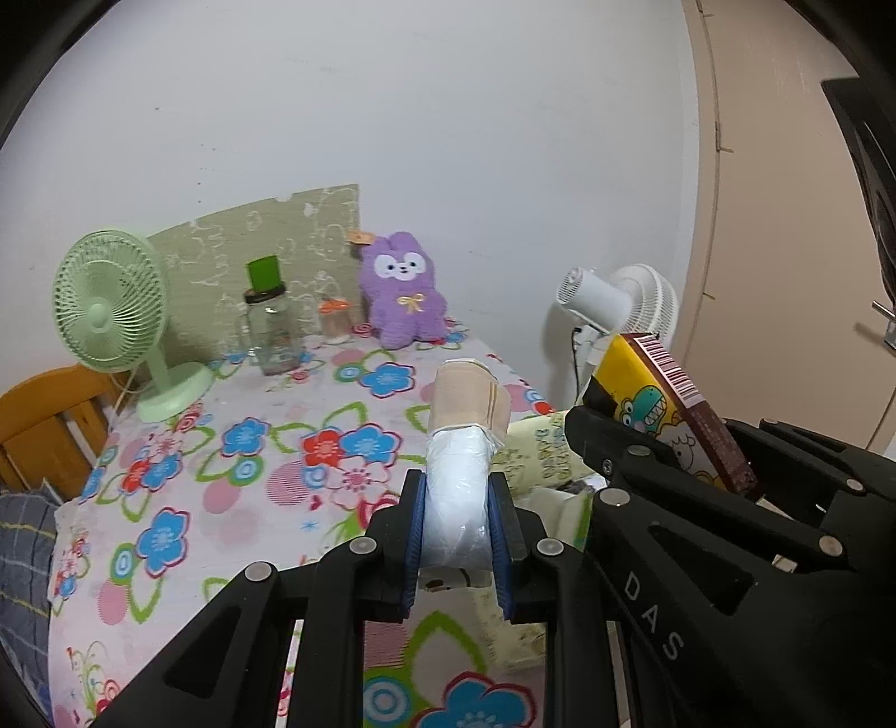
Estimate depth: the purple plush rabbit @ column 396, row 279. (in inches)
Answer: 21.7
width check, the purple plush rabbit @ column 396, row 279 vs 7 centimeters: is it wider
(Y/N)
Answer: Y.
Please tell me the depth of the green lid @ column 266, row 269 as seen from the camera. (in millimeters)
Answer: 437
